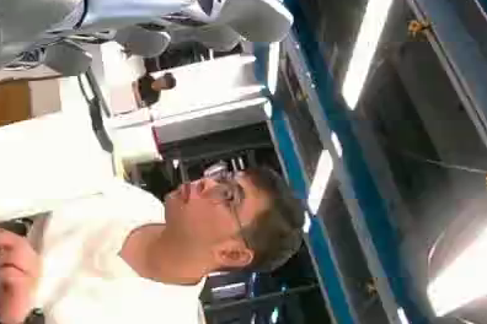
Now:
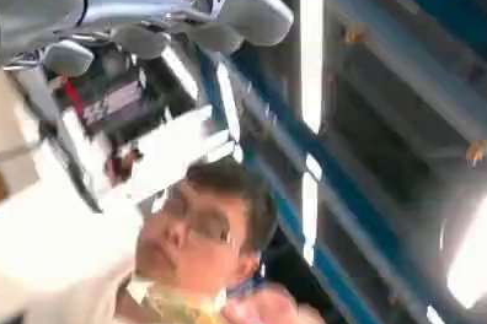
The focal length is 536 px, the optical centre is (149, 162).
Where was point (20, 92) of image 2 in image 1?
hidden
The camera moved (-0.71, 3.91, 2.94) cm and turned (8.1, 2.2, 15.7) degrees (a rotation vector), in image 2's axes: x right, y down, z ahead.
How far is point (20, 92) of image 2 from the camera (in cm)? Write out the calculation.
Same point in image 1: hidden, so can't triangulate
Estimated depth: about 63.2 cm
